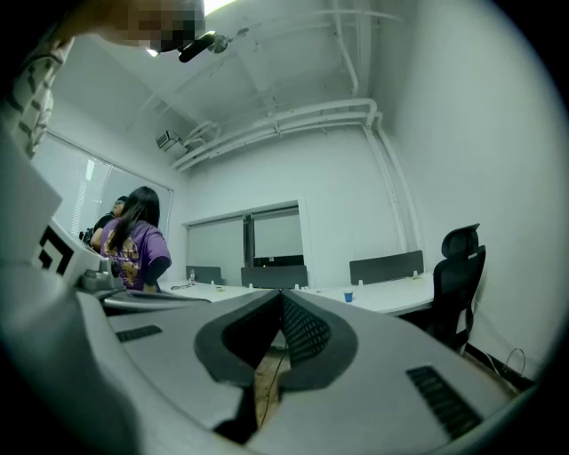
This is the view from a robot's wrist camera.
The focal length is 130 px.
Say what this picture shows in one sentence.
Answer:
A fisheye view over a grey gripper shows a white office with desks, dark partition panels, an office chair and people near a window on the left.
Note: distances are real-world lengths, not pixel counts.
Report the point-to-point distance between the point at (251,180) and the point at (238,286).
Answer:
Approx. 1.46 m
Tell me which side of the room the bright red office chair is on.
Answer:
The office chair is black, not red, and it's on the right side.
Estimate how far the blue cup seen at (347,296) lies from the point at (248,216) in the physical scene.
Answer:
Approx. 1.58 m
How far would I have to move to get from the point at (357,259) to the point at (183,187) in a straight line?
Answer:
Approx. 3.10 m
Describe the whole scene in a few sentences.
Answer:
The wide-angle view looks past a grey gripper with black inner pads into a white-walled room with pipes running along the wall and ceiling. White desks with dark partition panels stand along the far side, with a small blue cup on one and a black office chair to the right. On the left, a person with long dark hair and a purple top stands near another person by window blinds, and part of a hand or arm shows at the top left.
